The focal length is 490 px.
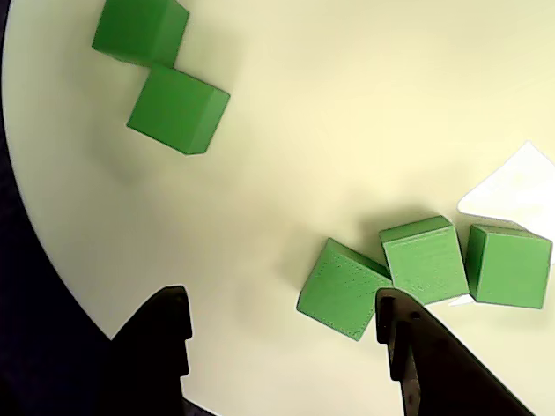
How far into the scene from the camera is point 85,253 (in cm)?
17.0

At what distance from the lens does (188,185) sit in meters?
0.166

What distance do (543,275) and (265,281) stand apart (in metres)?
0.094

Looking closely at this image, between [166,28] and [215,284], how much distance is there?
89 mm

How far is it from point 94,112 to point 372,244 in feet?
0.371

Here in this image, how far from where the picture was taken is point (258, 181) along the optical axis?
0.538 feet

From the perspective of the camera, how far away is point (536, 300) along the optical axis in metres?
0.135

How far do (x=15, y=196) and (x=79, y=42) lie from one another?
0.068 m

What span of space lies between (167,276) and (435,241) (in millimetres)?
92

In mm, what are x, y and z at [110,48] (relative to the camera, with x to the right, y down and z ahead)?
(-56, -52, 143)

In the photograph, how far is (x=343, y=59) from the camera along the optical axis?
0.161 m

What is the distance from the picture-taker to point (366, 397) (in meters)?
0.162

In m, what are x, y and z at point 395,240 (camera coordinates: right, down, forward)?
(0.036, 0.010, 0.144)

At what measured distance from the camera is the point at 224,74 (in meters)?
0.164

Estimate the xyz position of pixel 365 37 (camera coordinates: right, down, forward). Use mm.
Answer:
(30, -60, 160)

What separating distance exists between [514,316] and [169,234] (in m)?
0.130

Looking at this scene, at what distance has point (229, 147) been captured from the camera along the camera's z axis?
0.540 ft

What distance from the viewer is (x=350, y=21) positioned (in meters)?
0.160
